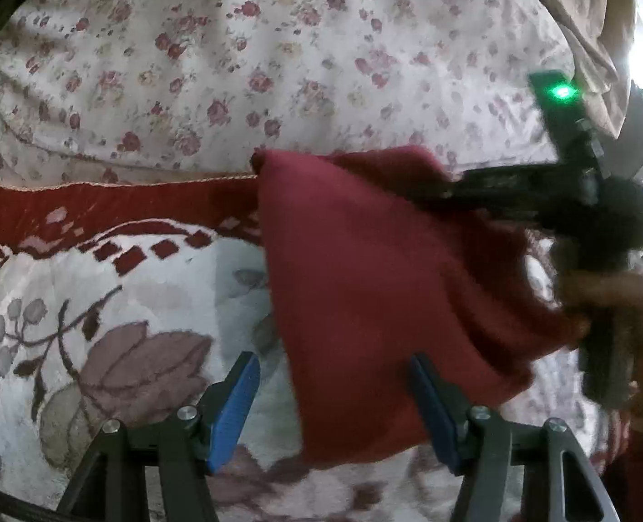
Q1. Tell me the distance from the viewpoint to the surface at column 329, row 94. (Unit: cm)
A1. 30.0cm

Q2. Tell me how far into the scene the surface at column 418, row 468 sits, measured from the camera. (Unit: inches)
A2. 5.0in

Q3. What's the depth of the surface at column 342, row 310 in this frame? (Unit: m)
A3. 0.134m

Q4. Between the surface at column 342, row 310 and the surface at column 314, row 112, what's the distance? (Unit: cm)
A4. 26.8cm

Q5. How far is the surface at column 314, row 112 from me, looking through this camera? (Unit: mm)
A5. 305mm

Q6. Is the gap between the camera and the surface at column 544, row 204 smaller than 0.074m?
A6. no

